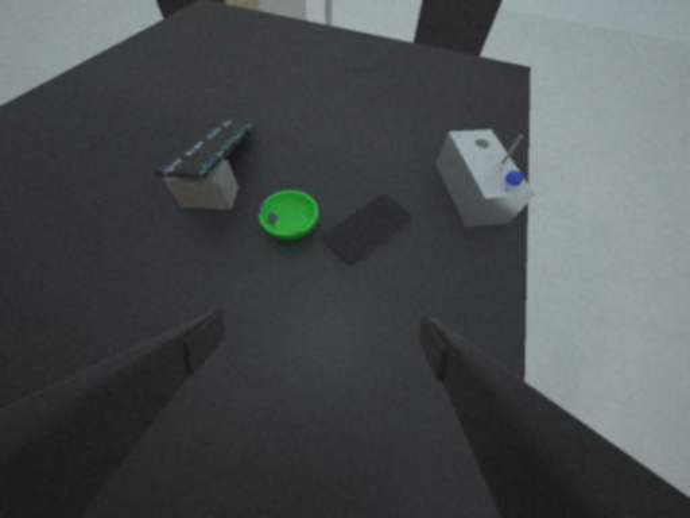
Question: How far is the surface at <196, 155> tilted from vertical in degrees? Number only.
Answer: 72

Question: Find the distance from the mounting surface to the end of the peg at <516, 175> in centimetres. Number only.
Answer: 0.8

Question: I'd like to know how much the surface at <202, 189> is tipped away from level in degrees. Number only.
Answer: 89

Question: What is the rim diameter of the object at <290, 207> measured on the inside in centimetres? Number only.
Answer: 8.1

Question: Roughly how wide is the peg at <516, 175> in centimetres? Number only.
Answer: 2.4

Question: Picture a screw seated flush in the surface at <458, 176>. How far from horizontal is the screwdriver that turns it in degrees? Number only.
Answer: 0

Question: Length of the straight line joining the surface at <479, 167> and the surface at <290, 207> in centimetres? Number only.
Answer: 30.5

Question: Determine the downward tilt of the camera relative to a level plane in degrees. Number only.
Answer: 59

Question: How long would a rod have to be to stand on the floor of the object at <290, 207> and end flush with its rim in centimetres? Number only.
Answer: 2.4

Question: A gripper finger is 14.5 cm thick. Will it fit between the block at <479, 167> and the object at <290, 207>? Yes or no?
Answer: yes

